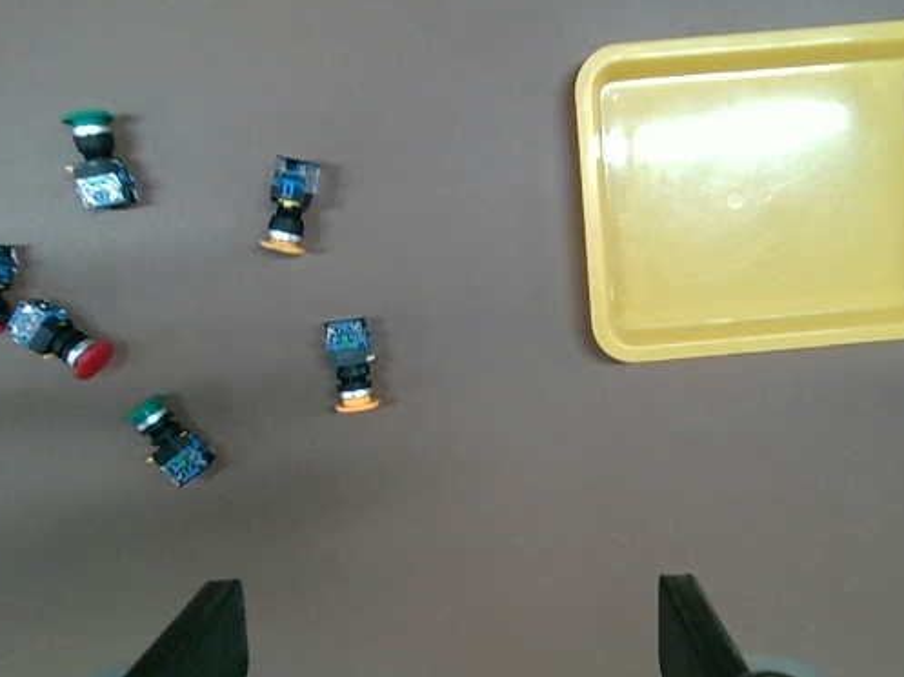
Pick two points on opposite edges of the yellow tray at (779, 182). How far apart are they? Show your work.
Physical span ≈ 26.3 cm
Edges: (770, 33), (795, 348)
Span in the image = √((795 − 770)² + (348 − 33)²) = 316 px
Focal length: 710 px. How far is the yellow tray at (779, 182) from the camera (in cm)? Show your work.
Distance = focal length × physical span ÷ span in the image = 710 × 26.3 ÷ 316 = 59.1 cm
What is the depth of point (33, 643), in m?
0.667
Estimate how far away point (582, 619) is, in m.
0.665
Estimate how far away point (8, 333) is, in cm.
62.6
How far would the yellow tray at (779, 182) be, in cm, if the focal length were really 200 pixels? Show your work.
Distance = focal length × physical span ÷ span in the image = 200 × 26.3 ÷ 316 = 16.6 cm
